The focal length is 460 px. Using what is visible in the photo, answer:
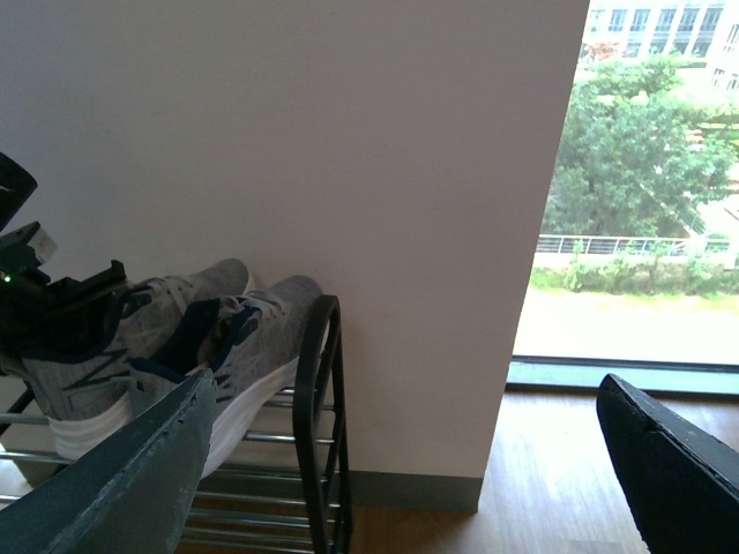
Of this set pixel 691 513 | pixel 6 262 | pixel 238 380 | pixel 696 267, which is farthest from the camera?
pixel 696 267

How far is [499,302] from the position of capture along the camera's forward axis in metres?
0.607

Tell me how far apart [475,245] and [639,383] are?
3.021 feet

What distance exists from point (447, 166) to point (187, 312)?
0.313 meters

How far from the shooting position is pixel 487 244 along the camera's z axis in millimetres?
563

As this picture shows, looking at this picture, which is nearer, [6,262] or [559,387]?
[6,262]

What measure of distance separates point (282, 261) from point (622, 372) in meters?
1.069

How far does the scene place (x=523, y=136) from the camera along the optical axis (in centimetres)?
49.3

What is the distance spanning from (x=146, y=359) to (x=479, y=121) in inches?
15.58

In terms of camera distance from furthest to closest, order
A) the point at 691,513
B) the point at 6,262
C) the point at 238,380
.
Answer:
the point at 238,380, the point at 6,262, the point at 691,513

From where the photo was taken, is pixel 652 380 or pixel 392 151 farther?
pixel 652 380

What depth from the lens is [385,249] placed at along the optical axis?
0.570 metres

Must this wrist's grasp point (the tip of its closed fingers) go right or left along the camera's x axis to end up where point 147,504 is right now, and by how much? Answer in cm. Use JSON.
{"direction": "left", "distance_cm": 4.4}

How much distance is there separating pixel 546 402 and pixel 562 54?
3.063ft

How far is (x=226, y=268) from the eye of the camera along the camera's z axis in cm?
56.3

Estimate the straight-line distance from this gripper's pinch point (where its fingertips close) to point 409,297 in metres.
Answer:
0.506

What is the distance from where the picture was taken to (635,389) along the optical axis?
3.58 inches

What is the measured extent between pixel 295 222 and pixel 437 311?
22.0 cm

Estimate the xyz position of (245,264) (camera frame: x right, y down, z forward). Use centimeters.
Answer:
(-15.9, -2.3, 58.7)

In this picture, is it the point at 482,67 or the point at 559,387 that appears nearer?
the point at 482,67

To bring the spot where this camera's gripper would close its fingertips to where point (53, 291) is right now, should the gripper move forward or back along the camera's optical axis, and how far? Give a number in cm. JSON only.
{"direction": "forward", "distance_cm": 22.6}

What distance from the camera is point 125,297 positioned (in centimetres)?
36.0

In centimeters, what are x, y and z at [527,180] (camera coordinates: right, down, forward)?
(17.8, -11.5, 51.9)

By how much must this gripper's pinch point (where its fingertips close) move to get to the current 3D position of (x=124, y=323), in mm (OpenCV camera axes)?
(-203, 10, 261)

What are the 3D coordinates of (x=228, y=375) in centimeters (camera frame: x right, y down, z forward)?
(-12.8, 8.4, 41.3)

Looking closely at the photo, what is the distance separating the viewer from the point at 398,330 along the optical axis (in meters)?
0.634

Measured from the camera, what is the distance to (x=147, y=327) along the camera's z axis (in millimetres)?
382
